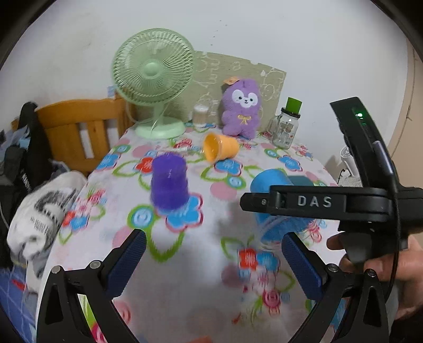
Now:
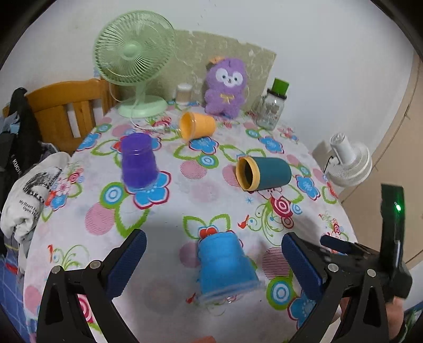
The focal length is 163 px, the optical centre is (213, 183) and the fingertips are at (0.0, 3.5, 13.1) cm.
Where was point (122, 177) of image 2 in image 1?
[151, 199]
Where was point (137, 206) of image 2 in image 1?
[170, 229]
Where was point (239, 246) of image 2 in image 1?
[277, 264]
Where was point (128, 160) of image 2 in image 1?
[159, 180]
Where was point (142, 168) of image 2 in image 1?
[174, 189]
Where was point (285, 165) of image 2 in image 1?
[306, 182]
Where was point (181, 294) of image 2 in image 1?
[226, 316]
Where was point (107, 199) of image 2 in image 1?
[136, 221]
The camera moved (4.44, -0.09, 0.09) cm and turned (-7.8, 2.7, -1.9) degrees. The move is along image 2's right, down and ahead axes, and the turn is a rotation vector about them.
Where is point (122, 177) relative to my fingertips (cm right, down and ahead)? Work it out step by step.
Match in image 1: (151, 199)
Lens distortion: too large to triangulate
Estimated depth ≈ 27.2 cm
Right of the camera ≈ -17.1 cm
Down from the camera ≈ -1.2 cm
Offset = (right, down, depth) − fingertips = (-17.1, -1.2, 27.2) − (0.0, 3.5, 13.1) = (-17.1, -4.7, 14.1) cm
Would closing now pinch that exact spot? no
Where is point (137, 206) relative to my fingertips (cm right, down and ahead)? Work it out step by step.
Match in image 1: (170, 229)
Lens distortion: too large to triangulate
Estimated depth ≈ 24.1 cm
Right of the camera ≈ -12.2 cm
Down from the camera ≈ 3.7 cm
Offset = (right, down, depth) − fingertips = (-12.2, 3.7, 24.1) − (0.0, 3.5, 13.1) = (-12.2, 0.2, 11.0) cm
Would closing now pinch that exact spot? no
